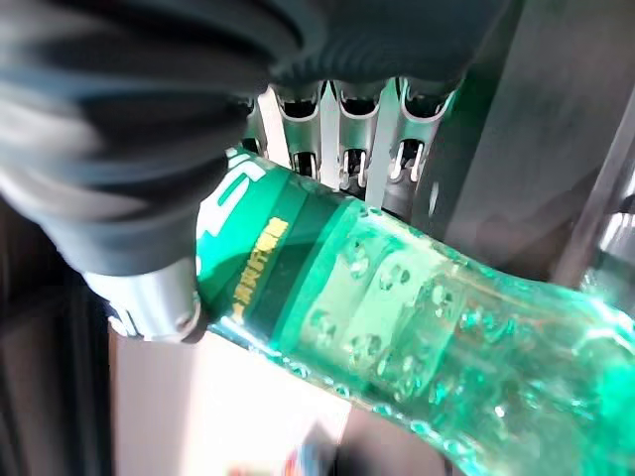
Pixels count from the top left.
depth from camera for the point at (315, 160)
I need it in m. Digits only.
0.154

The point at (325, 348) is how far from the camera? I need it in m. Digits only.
0.093

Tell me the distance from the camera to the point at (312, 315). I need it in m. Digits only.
0.093

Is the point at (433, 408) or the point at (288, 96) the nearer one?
point at (433, 408)

